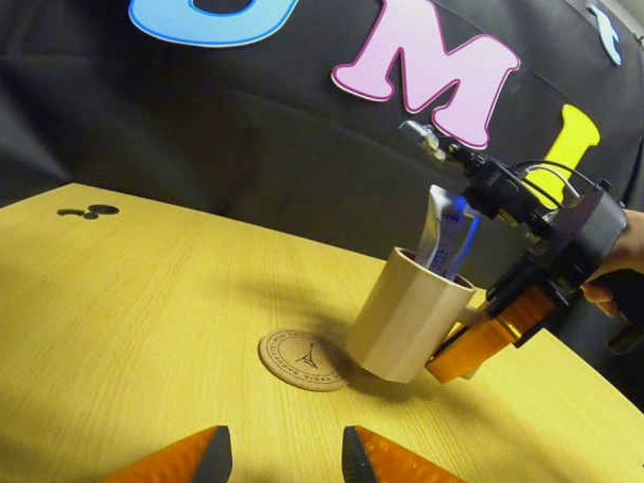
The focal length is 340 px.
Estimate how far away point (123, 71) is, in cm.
41.9
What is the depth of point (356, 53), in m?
0.450
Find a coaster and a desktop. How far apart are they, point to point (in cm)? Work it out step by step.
Coaster: at (304, 361), depth ≈ 30.5 cm
Desktop: at (41, 337), depth ≈ 20.2 cm
Offset in the image plane ≈ 20.3 cm
Depth offset = 30.5 − 20.2 = 10.3 cm
Straight-line distance = √(offset in the image plane² + depth offset²) = √(20.3² + 10.3²) = 22.8 cm
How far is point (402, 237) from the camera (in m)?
0.705
